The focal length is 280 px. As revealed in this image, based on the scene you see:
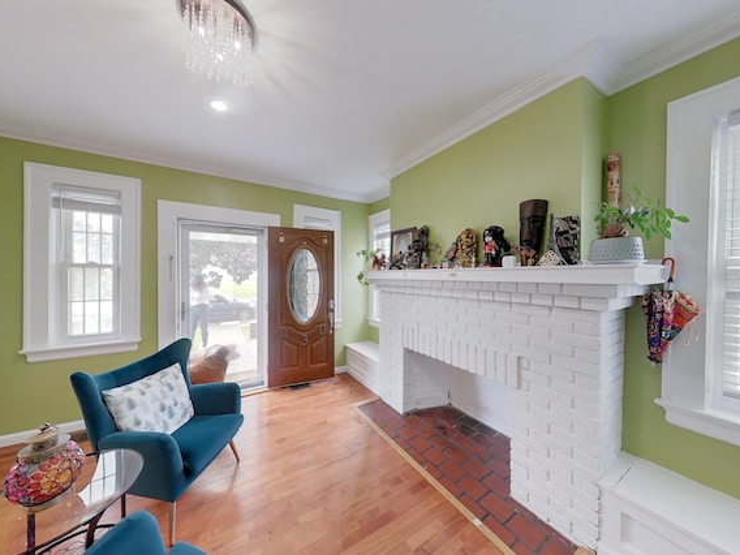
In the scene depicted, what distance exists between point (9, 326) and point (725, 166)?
15.9ft

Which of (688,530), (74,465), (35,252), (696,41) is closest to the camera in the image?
(74,465)

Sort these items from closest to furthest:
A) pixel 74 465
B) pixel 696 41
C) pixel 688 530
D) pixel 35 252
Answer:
pixel 74 465, pixel 688 530, pixel 696 41, pixel 35 252

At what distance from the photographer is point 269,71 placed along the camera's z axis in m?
1.64

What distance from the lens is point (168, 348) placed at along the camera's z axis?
206cm

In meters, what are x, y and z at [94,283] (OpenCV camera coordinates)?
(-2.56, 0.05, 2.49)

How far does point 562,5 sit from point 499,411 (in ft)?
8.68

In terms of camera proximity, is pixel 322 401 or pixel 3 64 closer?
pixel 3 64

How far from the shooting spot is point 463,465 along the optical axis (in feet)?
6.73

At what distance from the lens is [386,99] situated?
1.94 m

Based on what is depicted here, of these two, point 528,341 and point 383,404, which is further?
point 383,404

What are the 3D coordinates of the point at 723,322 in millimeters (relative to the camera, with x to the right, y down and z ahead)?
(1774, 226, 1500)

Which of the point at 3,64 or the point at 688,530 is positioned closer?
the point at 688,530

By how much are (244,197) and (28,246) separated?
182 centimetres

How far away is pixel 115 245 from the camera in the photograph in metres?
2.57

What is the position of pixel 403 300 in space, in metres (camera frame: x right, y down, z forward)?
(0.31, 0.22, 2.73)

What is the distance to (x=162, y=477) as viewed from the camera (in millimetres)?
1403

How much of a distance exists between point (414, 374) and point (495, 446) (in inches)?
33.1

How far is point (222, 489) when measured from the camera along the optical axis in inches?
70.4

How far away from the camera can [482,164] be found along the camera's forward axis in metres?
2.13

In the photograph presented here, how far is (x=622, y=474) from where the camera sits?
152 centimetres

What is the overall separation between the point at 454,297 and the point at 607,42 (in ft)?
5.42

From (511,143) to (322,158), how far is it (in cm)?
174
